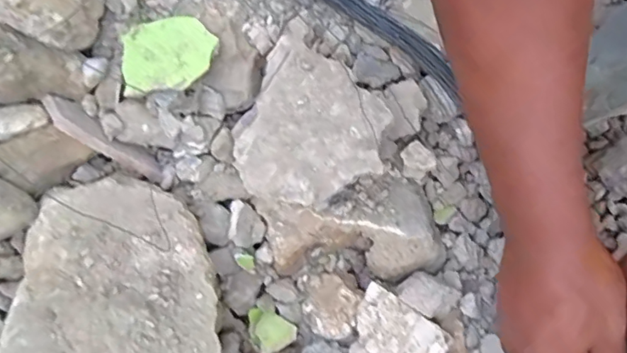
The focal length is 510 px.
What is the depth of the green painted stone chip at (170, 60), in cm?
41.0
